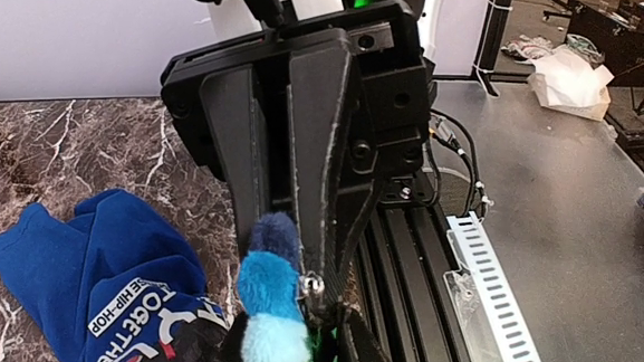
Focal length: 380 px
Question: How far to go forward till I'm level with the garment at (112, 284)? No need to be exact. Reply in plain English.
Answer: Estimated 12 centimeters.

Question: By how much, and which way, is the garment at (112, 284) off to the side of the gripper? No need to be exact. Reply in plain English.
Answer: Approximately 13 centimeters to the left.

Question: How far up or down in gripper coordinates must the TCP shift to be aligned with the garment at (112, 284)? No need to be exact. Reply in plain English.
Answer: Go 13 centimeters down.

